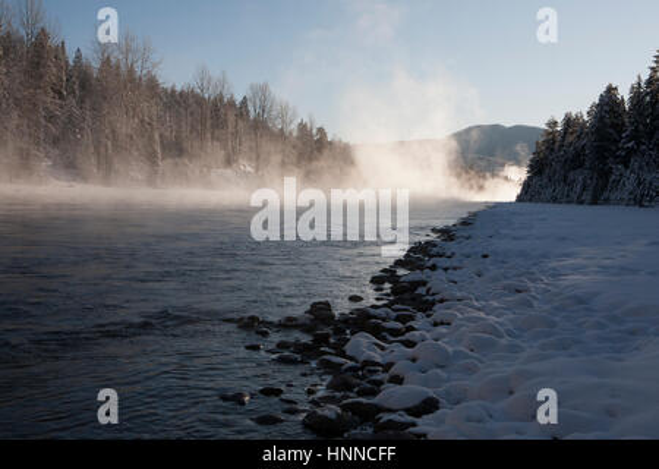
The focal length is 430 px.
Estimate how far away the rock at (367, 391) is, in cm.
477.7
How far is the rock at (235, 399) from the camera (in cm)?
468.0
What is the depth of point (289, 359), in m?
5.840
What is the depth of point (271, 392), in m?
4.848
